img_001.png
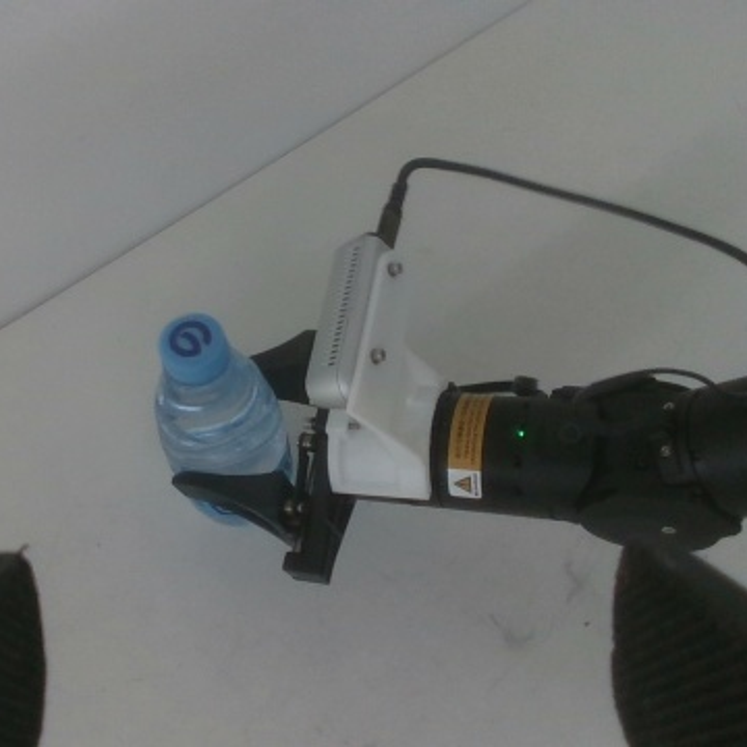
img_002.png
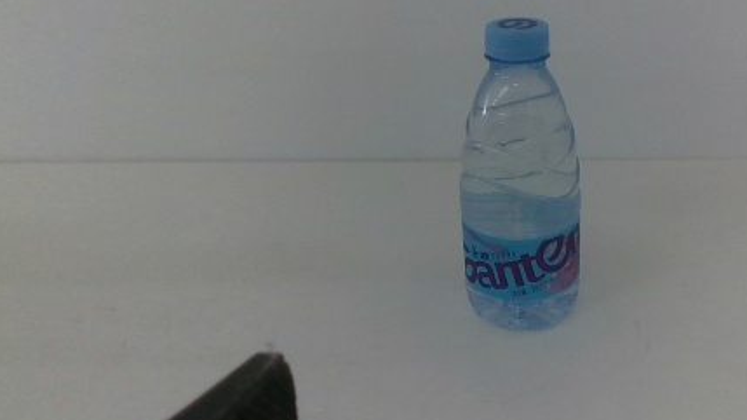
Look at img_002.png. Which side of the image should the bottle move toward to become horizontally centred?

left

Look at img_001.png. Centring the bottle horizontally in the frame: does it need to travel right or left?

right

